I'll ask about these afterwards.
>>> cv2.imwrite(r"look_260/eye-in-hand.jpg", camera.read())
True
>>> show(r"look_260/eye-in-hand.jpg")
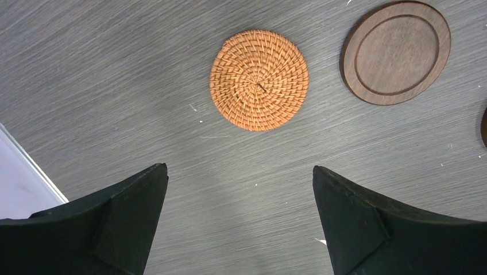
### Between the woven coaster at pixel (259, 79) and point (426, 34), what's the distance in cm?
14.9 centimetres

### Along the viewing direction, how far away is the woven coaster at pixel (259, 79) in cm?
24.5 centimetres

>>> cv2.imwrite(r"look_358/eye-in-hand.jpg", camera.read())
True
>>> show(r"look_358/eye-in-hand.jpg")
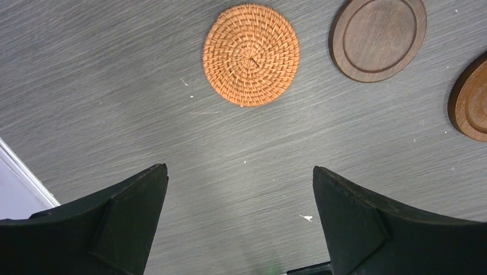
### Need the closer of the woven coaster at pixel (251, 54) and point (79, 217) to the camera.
point (79, 217)

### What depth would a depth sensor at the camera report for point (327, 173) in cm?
12.5 centimetres

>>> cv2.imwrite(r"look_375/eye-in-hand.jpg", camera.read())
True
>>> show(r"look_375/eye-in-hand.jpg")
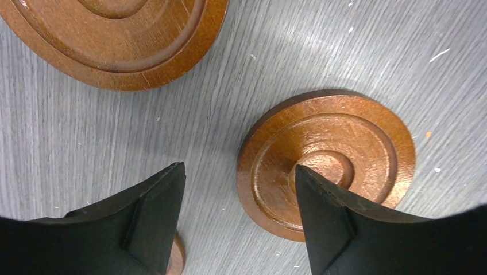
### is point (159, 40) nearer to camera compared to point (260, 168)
yes

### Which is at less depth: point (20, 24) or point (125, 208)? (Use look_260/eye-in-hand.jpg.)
point (125, 208)

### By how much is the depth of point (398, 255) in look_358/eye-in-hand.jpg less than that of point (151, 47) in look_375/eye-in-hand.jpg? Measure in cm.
5.3 centimetres

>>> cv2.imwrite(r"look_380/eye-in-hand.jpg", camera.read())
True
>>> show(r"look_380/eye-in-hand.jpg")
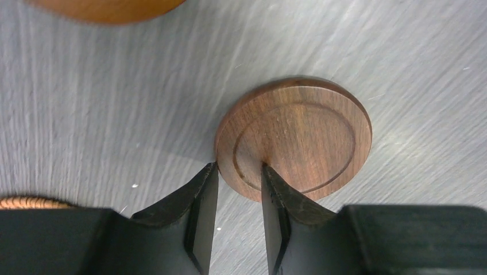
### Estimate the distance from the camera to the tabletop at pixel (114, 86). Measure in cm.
12.3 centimetres

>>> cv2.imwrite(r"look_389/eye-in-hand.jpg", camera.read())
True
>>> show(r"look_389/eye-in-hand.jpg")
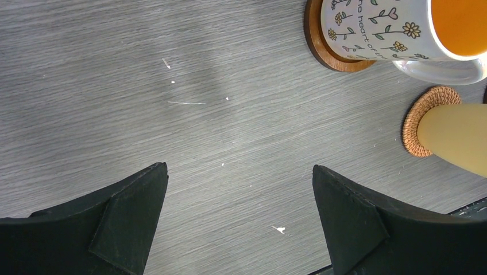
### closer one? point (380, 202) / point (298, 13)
point (380, 202)

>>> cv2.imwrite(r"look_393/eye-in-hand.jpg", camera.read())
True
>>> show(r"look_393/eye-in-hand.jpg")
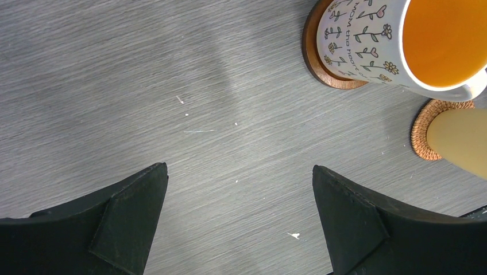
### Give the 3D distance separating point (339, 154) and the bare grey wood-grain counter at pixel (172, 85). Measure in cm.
22.5 centimetres

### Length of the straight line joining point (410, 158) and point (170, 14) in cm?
36.1 centimetres

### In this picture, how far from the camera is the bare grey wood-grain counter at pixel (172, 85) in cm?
25.9 centimetres

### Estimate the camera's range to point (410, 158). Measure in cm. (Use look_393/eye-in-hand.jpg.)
35.2 centimetres

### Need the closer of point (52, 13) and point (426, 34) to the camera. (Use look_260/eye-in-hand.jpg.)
point (426, 34)

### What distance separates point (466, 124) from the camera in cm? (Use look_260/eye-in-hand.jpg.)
24.4 centimetres

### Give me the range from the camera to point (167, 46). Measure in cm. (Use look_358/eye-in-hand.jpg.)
25.2 centimetres

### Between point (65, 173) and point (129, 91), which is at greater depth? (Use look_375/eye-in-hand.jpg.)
point (65, 173)

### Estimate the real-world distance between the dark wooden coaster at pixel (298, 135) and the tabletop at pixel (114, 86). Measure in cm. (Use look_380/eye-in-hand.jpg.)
9.8 centimetres

